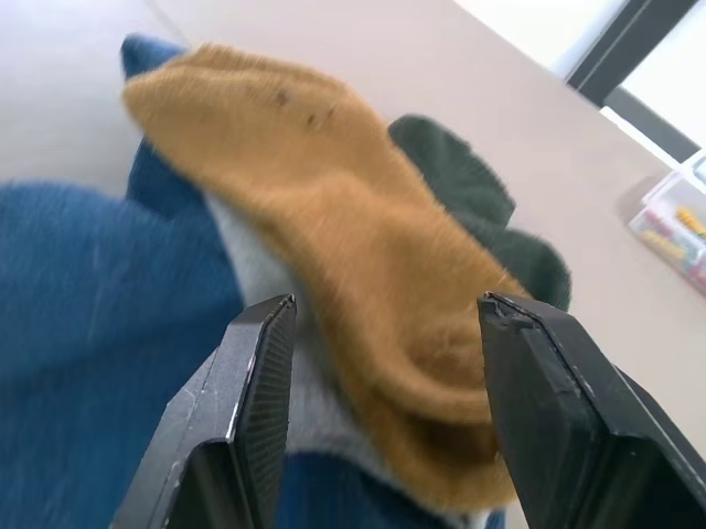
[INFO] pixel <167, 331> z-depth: 11 cm
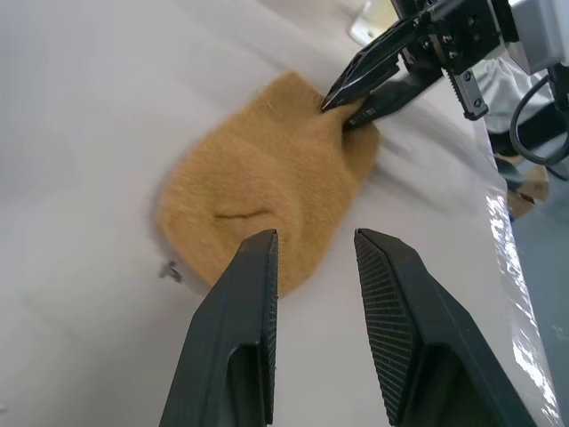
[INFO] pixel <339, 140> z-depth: 21 cm
